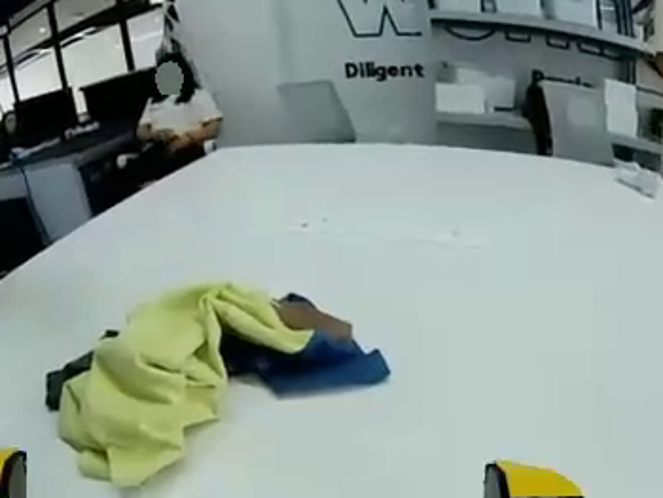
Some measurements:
**Question:** Let me check the distance from the surface at x=347, y=127 to the surface at x=35, y=326. Give it in inches. Format: JSON
**Answer:** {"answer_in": 82}

**Question:** Estimate depth: the surface at x=35, y=326. Give it in inches. Format: JSON
**Answer:** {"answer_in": 16}

**Question:** Answer this for the image: the surface at x=347, y=127 closer to the camera than the surface at x=533, y=453? Format: JSON
**Answer:** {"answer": false}

**Question:** Guess how far the surface at x=152, y=394 is from the lens. Give it in inches. Format: JSON
**Answer:** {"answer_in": 10}

**Question:** Is the surface at x=315, y=103 more distant from the camera than 100 inches? Format: JSON
**Answer:** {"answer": false}

